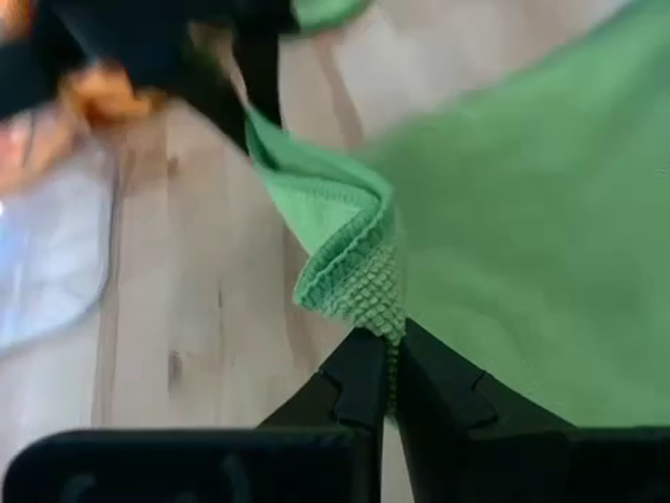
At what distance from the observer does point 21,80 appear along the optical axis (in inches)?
6.61

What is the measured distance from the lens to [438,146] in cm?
23.9

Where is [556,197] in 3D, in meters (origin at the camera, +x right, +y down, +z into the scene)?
(0.100, -0.024, 0.202)

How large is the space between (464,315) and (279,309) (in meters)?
0.09

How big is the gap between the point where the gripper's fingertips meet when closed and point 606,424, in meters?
0.10

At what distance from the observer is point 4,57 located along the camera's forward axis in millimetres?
163

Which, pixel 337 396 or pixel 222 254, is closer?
pixel 337 396

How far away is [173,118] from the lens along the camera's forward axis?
0.33m

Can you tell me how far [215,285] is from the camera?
23.8 cm

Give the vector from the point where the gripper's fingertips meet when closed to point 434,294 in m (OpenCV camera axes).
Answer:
(0.031, -0.002, 0.088)

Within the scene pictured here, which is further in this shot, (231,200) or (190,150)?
(190,150)

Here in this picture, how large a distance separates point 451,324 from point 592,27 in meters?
0.19

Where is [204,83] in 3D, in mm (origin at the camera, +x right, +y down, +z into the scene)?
(-53, -69, 186)

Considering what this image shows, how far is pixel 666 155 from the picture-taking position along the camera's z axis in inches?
7.71

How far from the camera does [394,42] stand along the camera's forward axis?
0.30 meters

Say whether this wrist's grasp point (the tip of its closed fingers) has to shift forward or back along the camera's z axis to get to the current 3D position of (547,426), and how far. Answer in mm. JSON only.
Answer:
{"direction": "back", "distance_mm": 53}

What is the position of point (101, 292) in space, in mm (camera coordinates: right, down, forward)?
(-135, 24, 263)

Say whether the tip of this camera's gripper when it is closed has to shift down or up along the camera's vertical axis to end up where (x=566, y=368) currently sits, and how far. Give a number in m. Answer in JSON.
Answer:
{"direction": "down", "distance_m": 0.023}

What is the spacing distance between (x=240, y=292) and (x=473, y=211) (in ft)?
0.40

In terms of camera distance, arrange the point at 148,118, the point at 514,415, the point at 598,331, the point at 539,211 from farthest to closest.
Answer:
the point at 148,118 > the point at 539,211 > the point at 598,331 > the point at 514,415

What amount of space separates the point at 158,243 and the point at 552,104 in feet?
0.76

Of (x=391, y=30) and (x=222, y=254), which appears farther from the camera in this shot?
(x=391, y=30)

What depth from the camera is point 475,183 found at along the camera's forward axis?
0.22 m

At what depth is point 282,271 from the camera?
0.23 meters

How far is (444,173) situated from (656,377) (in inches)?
4.95

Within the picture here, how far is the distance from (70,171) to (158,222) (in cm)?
11.5

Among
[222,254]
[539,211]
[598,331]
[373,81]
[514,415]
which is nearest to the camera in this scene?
[514,415]
